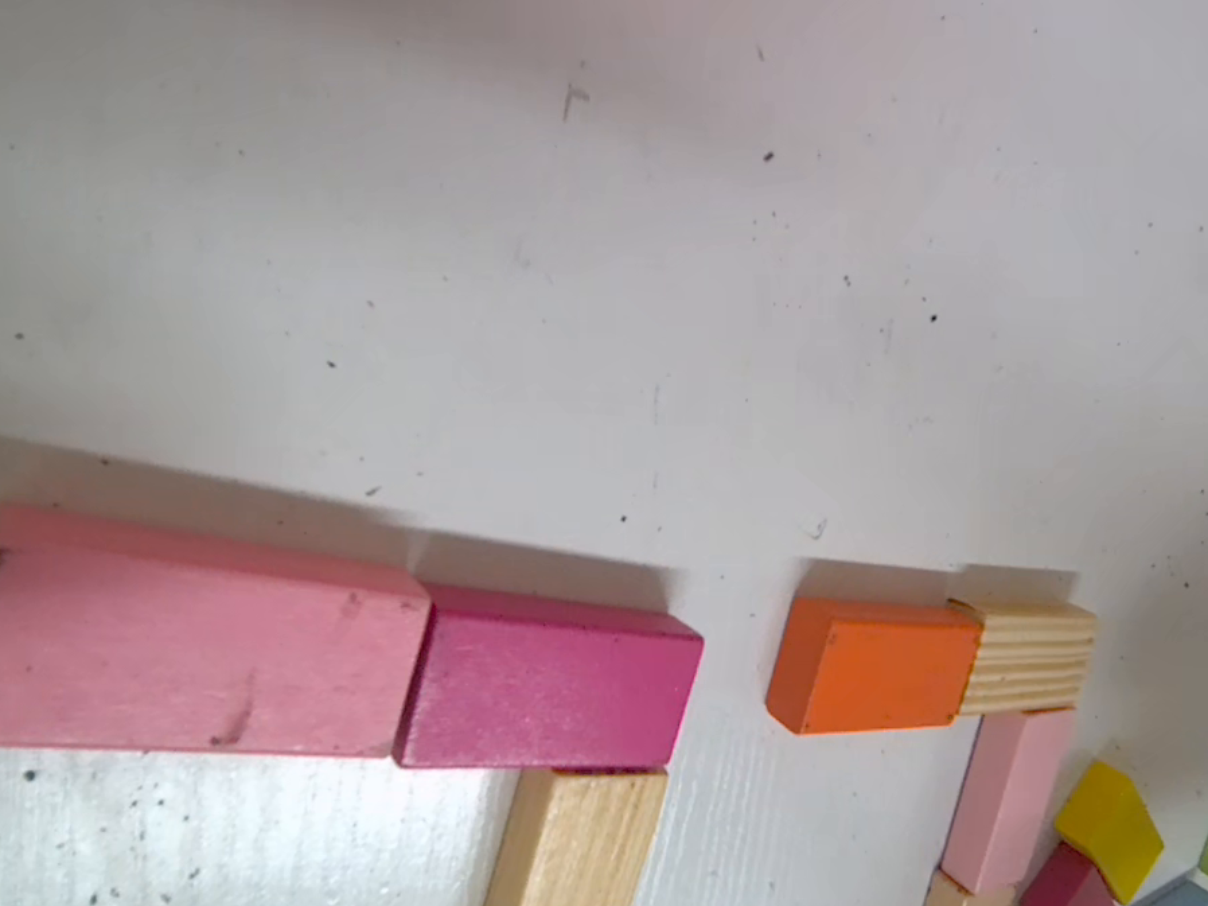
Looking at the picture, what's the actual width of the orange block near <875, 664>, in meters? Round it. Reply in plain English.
The orange block near <875, 664> is roughly 0.03 m across.

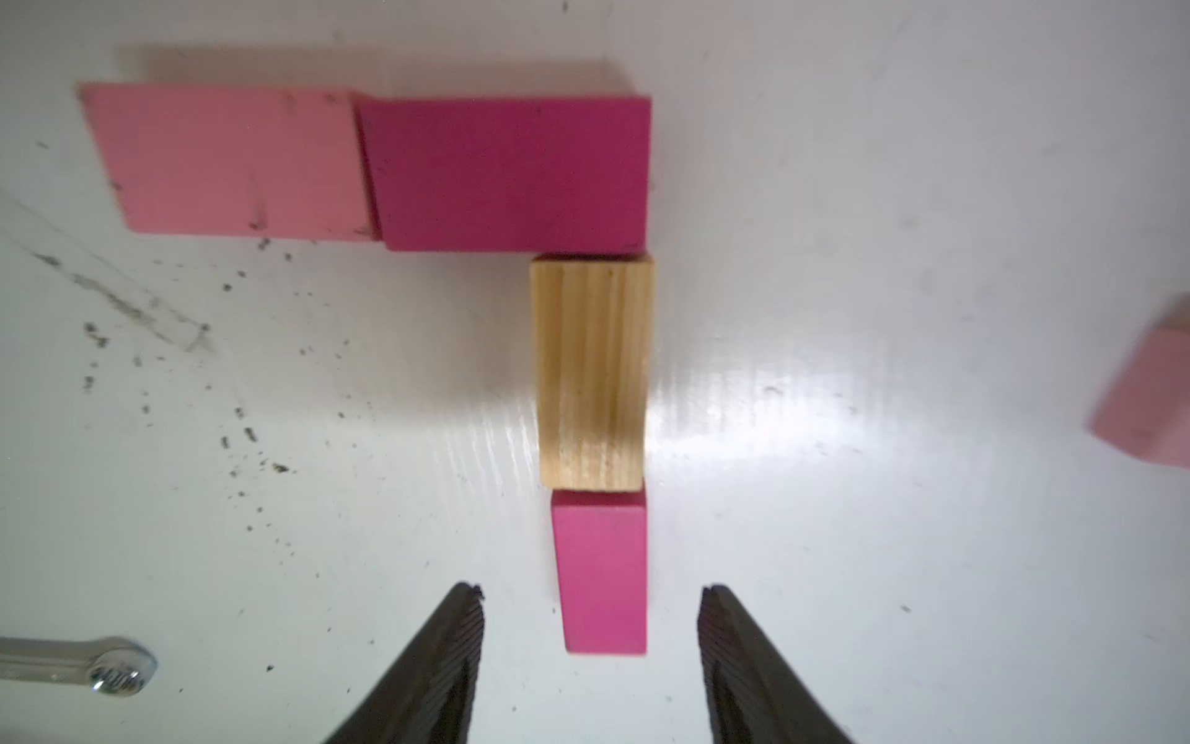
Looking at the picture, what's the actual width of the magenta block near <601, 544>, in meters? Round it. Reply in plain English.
The magenta block near <601, 544> is roughly 0.03 m across.

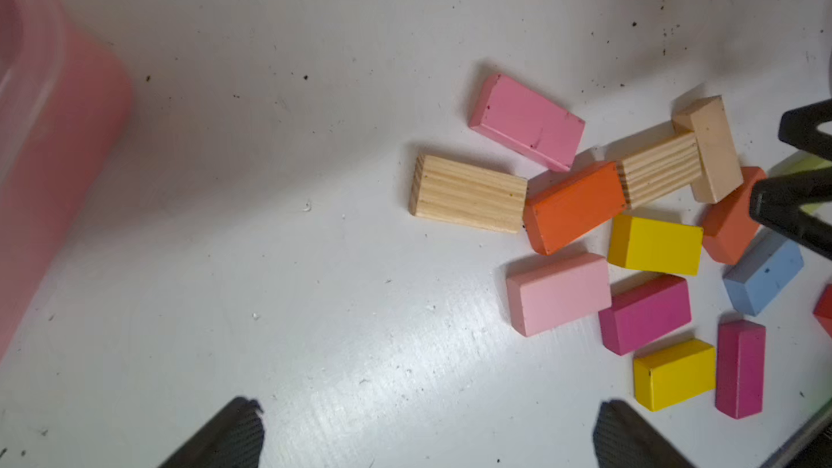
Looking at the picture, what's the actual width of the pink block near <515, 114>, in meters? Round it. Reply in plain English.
The pink block near <515, 114> is roughly 0.03 m across.

